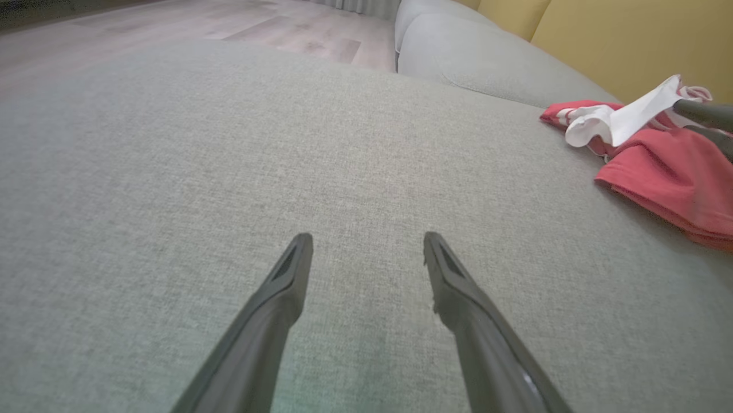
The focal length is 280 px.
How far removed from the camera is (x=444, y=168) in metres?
0.208

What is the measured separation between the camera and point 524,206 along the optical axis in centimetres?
19.3

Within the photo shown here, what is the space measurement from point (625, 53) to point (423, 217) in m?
1.087

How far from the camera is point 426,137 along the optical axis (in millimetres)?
236

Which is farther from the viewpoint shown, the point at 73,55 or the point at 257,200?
the point at 73,55

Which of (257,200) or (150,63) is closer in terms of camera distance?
(257,200)

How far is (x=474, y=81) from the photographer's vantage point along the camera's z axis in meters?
0.580

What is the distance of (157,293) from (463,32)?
3.567 feet

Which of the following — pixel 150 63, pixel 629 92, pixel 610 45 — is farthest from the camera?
pixel 610 45

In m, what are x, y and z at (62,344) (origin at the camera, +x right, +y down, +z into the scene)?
(-0.117, 0.048, 0.101)

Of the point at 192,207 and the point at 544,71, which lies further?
the point at 544,71

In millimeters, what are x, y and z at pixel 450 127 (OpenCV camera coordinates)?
(78, -85, 259)

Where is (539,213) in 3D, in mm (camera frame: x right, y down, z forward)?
(119, -4, 191)

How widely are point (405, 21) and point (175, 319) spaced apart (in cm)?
189.4

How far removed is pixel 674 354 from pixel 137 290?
10.71 inches

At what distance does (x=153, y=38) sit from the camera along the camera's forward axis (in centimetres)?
133.3

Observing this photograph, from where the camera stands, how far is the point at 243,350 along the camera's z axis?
63 millimetres

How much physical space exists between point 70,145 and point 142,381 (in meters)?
0.161

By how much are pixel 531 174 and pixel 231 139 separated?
22.9cm

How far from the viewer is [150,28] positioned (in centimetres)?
142.8

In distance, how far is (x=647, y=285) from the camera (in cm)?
16.7

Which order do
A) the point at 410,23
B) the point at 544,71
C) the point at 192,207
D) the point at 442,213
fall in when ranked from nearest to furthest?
the point at 192,207 < the point at 442,213 < the point at 544,71 < the point at 410,23

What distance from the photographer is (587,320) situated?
146 millimetres
